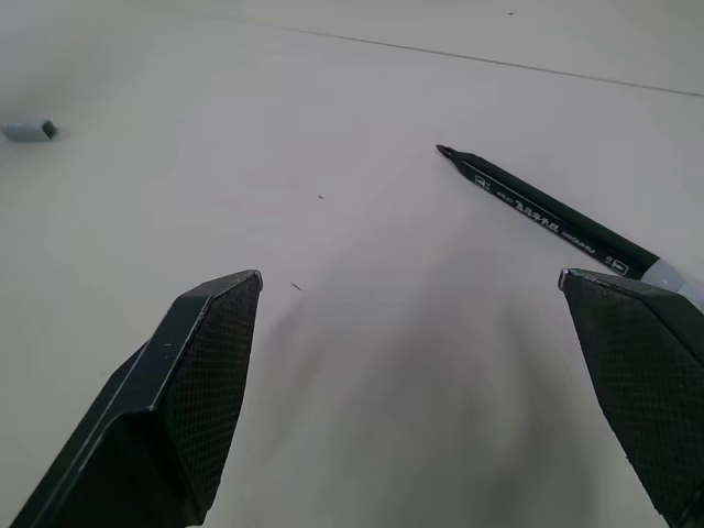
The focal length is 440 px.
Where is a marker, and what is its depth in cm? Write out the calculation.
Position in the image: (543, 216)
Edge pixels: (564, 239), (579, 213)
Size in pixels = sqrt((579 - 564)^2 + (239 - 213)^2) = 30 px
Physical size: about 1.1 cm
Distance = focal length * physical size / size in pixels = 440 * 1.1 / 30 = 16.1 cm
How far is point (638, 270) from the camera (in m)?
0.153
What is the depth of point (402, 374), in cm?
14.3
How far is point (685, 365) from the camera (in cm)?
6.2
